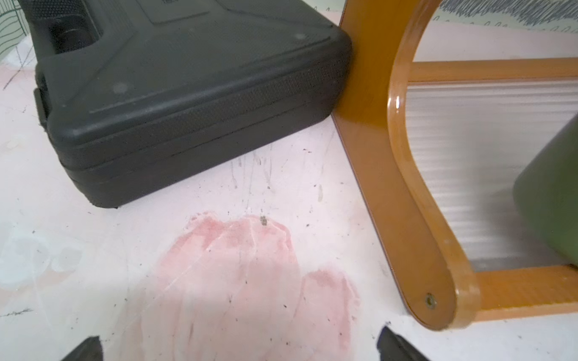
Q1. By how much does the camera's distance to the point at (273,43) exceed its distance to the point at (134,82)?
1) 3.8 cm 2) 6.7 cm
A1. 1)

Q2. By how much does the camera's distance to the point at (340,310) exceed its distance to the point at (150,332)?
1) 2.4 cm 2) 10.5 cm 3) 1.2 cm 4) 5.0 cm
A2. 1)

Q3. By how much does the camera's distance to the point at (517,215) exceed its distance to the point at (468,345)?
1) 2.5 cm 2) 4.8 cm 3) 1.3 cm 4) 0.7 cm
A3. 2)

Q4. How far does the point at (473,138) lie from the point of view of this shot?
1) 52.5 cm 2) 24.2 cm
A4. 2)

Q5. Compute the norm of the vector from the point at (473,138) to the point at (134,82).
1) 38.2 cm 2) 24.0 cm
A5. 2)

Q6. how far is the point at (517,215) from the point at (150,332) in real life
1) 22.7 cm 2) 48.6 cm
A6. 1)

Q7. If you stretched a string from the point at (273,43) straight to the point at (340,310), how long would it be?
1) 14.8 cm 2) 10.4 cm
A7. 1)

